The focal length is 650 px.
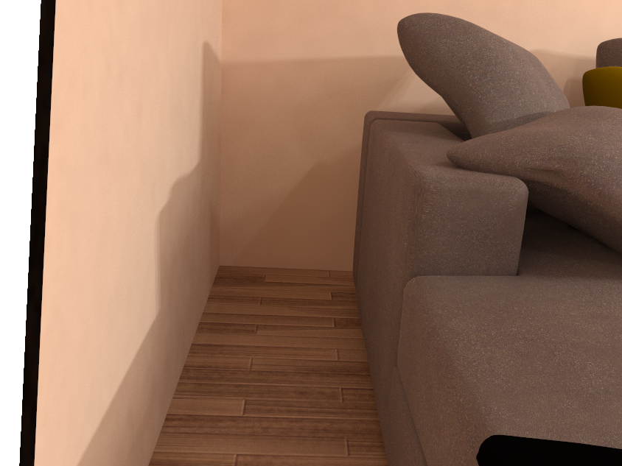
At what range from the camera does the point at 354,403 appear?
1.92m

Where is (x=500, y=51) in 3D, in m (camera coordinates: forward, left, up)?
(1.91, -0.56, 0.53)

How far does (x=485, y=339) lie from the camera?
112 centimetres

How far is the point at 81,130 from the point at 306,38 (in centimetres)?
183

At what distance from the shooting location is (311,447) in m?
1.71

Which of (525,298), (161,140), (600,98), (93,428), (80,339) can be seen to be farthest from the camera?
(600,98)

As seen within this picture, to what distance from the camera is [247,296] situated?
2651mm

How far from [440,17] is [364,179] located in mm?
690

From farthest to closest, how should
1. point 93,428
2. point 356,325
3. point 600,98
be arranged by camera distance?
1. point 356,325
2. point 600,98
3. point 93,428

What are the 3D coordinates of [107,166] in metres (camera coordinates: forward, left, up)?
(1.15, 0.35, 0.12)

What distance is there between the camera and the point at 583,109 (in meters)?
1.77

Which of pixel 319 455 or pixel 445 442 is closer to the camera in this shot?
pixel 445 442

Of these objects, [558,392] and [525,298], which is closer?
[558,392]

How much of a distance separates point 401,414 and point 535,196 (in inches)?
23.7

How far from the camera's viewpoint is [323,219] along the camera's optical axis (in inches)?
115

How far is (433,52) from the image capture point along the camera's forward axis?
1892 mm

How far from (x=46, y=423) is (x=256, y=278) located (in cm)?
193

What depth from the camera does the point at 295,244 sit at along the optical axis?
2.95 metres

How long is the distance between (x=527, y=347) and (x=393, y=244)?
590 mm

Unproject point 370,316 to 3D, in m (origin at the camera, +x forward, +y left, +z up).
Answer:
(2.01, -0.18, -0.26)

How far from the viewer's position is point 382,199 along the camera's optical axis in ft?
6.13

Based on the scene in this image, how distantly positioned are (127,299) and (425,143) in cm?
92

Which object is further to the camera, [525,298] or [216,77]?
[216,77]
